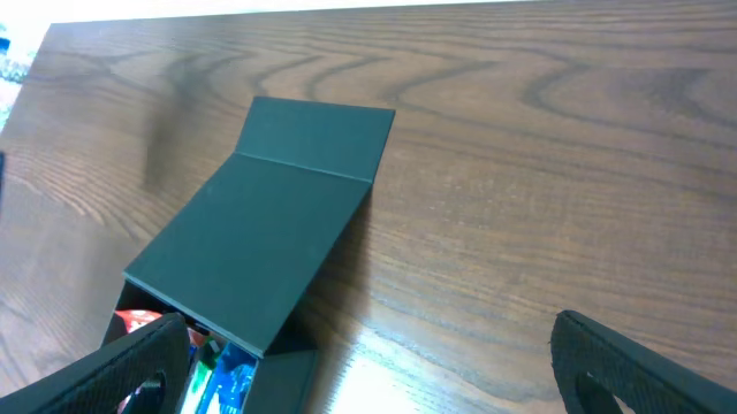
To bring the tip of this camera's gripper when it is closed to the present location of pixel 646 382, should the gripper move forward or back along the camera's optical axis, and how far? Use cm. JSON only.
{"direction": "back", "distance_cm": 3.2}

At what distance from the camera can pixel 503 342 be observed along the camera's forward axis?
0.284 m

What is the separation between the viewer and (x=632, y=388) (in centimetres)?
6.5

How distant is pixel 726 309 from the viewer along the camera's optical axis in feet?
0.765

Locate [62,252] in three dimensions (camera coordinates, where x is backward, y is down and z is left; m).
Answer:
(-0.588, 0.076, 0.481)

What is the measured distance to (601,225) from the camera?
274mm

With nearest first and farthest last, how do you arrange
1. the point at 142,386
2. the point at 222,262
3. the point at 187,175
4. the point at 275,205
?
the point at 142,386
the point at 222,262
the point at 275,205
the point at 187,175

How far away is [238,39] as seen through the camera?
0.519 metres

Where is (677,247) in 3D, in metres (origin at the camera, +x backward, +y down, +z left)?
(-0.251, 0.029, -0.212)

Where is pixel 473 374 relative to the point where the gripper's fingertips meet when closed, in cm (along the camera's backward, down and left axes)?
(-19.3, 9.6, -8.4)

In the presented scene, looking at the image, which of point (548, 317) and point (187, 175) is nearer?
point (548, 317)

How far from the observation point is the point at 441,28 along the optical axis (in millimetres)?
378

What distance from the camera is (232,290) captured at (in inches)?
12.87

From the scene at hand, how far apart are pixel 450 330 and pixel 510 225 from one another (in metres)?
0.098

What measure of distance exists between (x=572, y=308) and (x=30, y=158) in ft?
3.060

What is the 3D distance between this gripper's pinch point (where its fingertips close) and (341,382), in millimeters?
270

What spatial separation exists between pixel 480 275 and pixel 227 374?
0.219m

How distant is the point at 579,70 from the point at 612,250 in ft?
0.491

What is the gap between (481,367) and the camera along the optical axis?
0.286m

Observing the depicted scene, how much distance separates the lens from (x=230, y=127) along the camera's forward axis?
48.2cm

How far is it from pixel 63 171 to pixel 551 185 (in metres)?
0.764

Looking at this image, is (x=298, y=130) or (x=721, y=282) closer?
(x=721, y=282)

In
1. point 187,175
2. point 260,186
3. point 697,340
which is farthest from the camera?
point 187,175

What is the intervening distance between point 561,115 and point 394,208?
0.530 feet

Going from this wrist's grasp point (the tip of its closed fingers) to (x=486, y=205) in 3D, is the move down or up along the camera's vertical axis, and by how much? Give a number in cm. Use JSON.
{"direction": "up", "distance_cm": 3.5}

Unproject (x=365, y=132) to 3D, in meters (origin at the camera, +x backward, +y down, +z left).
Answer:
(-0.387, -0.075, -0.001)

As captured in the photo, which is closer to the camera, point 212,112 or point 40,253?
point 212,112
